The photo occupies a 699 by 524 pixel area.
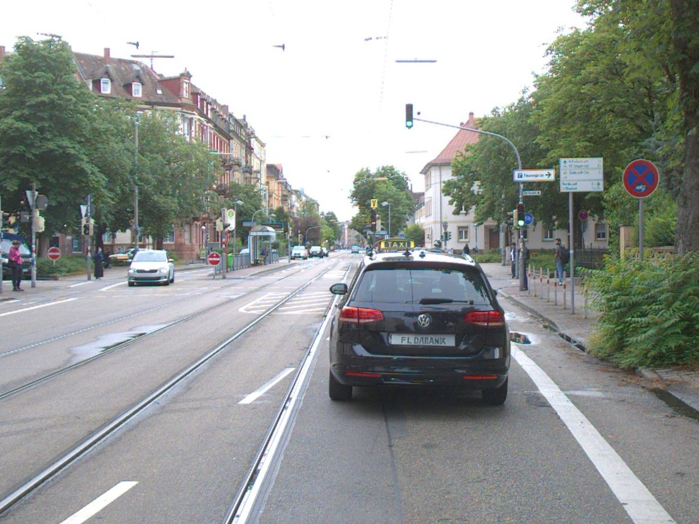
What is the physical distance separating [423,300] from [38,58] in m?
51.2

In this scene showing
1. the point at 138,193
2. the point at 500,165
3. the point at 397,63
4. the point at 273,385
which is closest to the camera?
the point at 273,385

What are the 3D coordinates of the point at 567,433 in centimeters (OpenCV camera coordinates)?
(186, 139, 770)

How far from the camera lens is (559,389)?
10.3 meters

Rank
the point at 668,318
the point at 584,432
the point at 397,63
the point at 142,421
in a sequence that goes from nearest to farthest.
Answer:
the point at 584,432
the point at 142,421
the point at 668,318
the point at 397,63

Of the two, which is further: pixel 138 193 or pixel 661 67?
pixel 138 193

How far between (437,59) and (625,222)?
11895 mm

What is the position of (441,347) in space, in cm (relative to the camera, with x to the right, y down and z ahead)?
(82, 73, 813)

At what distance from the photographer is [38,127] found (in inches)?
2081

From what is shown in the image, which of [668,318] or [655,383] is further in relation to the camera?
[668,318]

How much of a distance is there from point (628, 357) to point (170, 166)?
225 feet

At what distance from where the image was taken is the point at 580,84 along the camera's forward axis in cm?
4040

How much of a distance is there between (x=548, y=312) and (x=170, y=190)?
181 feet

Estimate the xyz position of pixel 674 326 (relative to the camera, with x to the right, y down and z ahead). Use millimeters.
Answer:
(4363, 824, 11986)

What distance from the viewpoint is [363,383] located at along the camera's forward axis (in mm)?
8063

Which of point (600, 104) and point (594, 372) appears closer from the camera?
point (594, 372)

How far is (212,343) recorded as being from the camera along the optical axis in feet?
48.6

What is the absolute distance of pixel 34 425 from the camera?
26.8ft

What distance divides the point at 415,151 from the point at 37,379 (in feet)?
190

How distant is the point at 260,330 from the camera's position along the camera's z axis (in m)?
16.9

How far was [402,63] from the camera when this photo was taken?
36.5 meters

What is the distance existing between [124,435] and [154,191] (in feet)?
212

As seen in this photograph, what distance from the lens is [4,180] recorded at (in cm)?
5309
